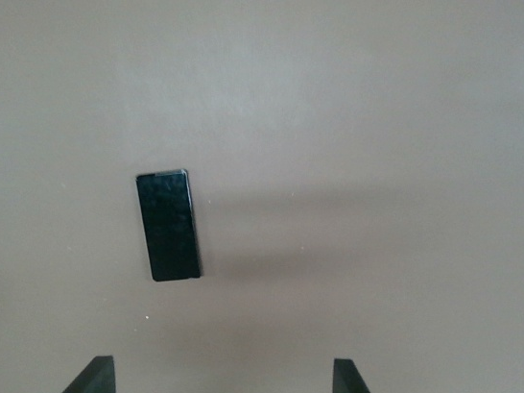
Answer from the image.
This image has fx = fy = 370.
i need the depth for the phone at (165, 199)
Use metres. 0.516 metres
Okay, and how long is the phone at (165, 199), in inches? 6.2 inches
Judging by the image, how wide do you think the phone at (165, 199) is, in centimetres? 7.3 centimetres
